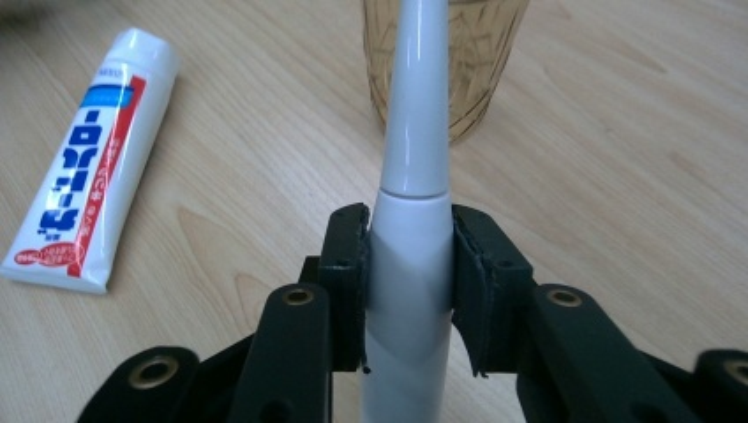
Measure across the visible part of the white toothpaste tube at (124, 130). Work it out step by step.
Physical size ≈ 15.3 cm
Endpoints: (49, 284), (169, 42)
Size in the image = √((169 − 49)² + (284 − 42)²) = 270 px
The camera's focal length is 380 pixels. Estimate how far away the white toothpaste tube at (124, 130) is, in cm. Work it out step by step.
Distance from the camera = focal length × physical size / size in the image = 380 × 15.3 / 270 = 21.5 cm
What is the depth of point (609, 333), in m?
0.061
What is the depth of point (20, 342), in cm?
19.6
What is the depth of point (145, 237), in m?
0.216
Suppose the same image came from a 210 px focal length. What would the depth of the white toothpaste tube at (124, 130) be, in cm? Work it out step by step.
Distance from the camera = focal length × physical size / size in the image = 210 × 15.3 / 270 = 11.9 cm
